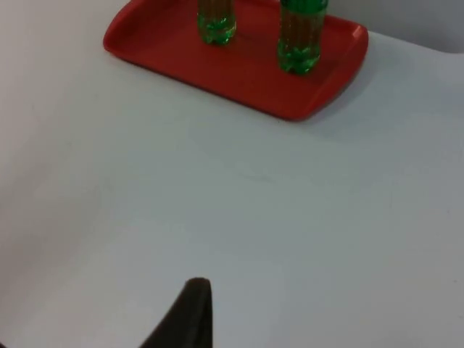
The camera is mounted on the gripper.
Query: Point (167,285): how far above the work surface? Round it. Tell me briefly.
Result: Its height is 0 cm.
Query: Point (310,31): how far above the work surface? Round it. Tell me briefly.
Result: It's 7 cm up.
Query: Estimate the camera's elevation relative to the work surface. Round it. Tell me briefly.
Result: It's 39 cm up.
